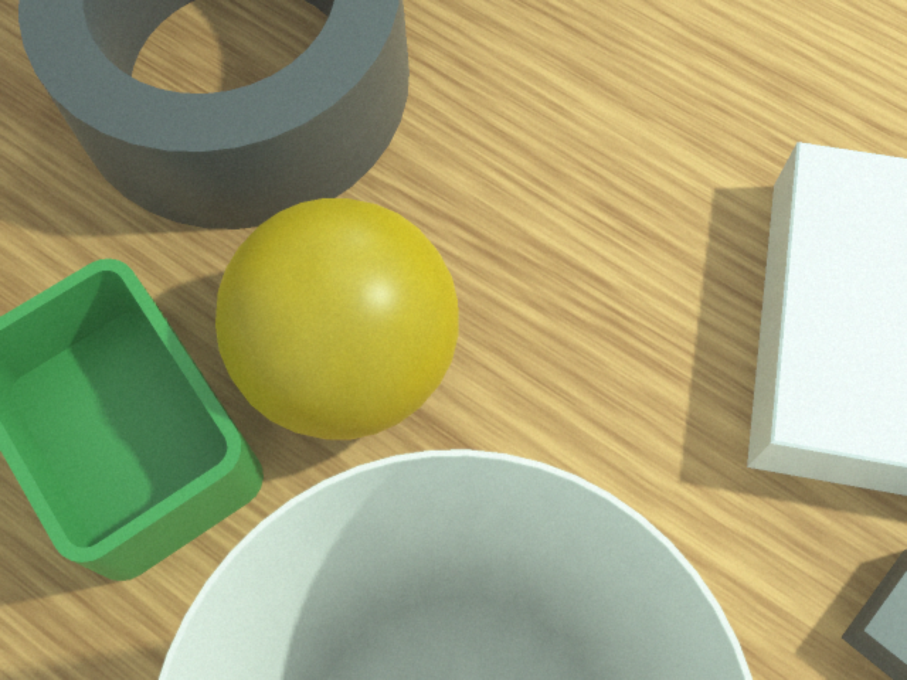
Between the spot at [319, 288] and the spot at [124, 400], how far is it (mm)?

92 mm.

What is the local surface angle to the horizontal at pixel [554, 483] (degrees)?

87°.

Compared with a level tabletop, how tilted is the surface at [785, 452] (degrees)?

89°.

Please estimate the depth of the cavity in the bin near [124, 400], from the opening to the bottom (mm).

29 mm.

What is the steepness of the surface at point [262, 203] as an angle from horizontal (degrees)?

90°.

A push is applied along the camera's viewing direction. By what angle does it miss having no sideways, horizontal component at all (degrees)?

21°.

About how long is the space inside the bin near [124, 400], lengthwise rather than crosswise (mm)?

68 mm.

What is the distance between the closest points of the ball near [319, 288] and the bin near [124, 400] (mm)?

6 mm.

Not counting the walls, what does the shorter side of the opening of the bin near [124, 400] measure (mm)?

47 mm.

